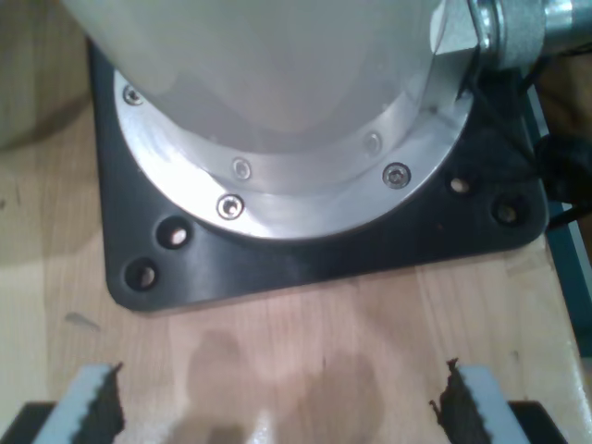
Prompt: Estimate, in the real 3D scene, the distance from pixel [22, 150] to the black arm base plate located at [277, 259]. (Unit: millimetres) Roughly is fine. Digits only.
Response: 107

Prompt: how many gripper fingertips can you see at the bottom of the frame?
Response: Two

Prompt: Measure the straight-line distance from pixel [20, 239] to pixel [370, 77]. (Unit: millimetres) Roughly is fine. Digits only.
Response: 143

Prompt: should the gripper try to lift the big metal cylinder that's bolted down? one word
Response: No

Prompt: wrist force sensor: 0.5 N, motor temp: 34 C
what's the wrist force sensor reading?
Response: The wrist force sensor reads 0.5 N.

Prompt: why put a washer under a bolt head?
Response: It spreads the clamping load and protects the surface underneath.

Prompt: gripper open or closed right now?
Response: Open

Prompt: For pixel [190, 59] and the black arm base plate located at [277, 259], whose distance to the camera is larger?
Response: black arm base plate located at [277, 259]

